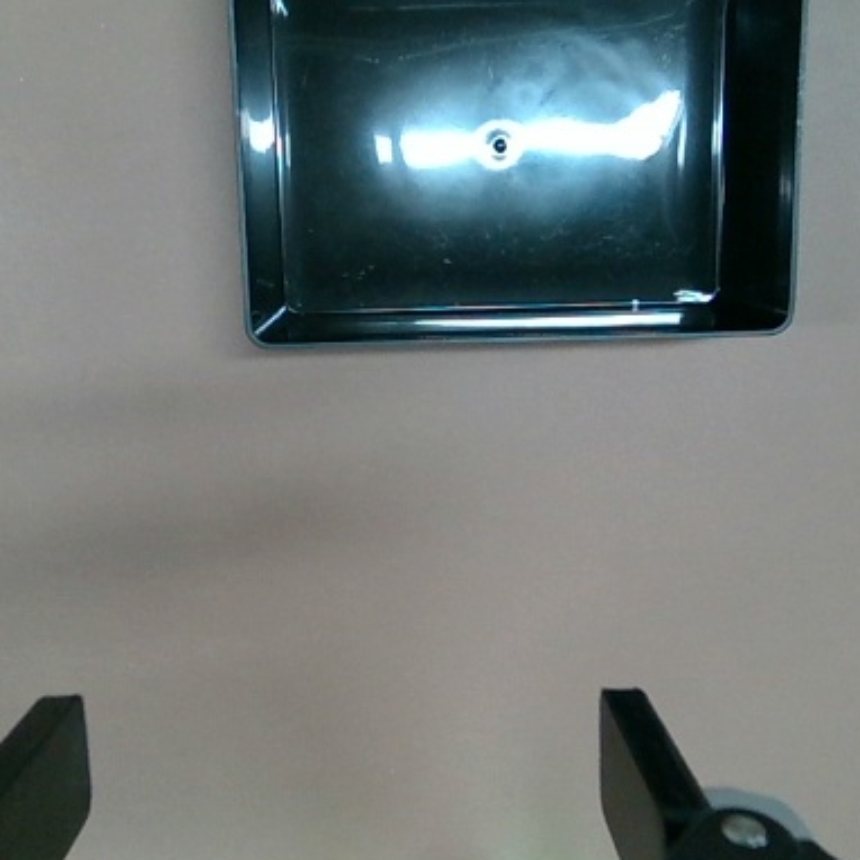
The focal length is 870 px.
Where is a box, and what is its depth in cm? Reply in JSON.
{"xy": [762, 118], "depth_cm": 53.8}
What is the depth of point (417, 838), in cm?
68.2
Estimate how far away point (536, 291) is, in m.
0.604
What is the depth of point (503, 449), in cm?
62.3
